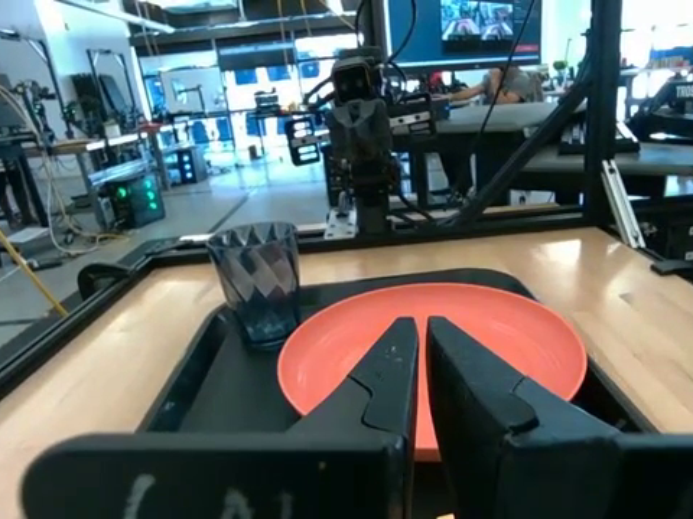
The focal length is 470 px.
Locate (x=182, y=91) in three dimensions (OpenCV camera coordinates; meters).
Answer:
(-1.874, -1.934, 5.508)

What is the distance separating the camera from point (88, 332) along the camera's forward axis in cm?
58.4

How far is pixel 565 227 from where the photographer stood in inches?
29.09

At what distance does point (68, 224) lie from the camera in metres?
4.427

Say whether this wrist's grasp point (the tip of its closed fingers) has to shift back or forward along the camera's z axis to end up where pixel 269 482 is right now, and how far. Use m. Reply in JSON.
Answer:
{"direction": "back", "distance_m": 0.073}

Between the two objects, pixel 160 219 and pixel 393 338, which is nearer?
pixel 393 338

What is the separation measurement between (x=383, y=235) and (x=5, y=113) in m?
4.491

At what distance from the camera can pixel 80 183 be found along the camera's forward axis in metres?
4.925

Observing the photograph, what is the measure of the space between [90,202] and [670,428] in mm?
5292

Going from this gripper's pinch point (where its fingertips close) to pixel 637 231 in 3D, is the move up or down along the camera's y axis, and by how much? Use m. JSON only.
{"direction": "up", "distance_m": 0.061}

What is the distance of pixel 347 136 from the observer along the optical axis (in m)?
0.572

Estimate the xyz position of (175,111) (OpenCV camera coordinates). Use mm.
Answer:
(-1985, -1726, 5592)

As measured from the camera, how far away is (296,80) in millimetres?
5396

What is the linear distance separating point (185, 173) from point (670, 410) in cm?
598.5

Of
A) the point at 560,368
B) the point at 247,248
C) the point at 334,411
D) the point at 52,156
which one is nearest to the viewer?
the point at 334,411

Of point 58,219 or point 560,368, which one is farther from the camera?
point 58,219

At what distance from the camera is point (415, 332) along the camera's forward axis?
94 millimetres

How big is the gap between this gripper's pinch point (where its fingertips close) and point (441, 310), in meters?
0.380

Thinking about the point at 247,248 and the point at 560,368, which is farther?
the point at 247,248

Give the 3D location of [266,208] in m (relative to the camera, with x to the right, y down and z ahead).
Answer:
(-0.790, -0.511, 4.735)

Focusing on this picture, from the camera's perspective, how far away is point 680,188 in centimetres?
79.9

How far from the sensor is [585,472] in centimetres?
3.8

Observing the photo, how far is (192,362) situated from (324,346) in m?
0.130

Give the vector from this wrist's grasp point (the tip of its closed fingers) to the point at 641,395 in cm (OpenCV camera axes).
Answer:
(20.9, 8.5, 23.2)

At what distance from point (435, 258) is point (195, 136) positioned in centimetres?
559.3

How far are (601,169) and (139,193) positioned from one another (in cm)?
481.2

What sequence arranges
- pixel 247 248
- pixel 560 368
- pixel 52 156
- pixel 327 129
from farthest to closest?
pixel 52 156, pixel 327 129, pixel 247 248, pixel 560 368
